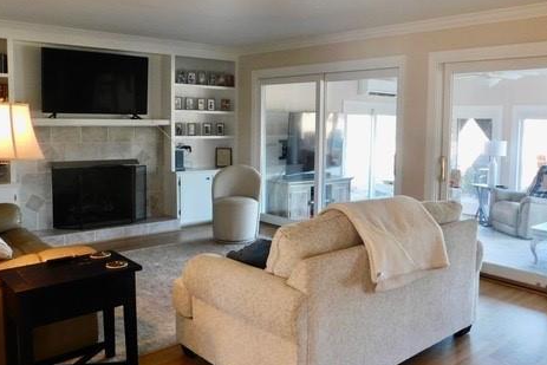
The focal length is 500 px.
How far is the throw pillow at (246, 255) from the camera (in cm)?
279.5
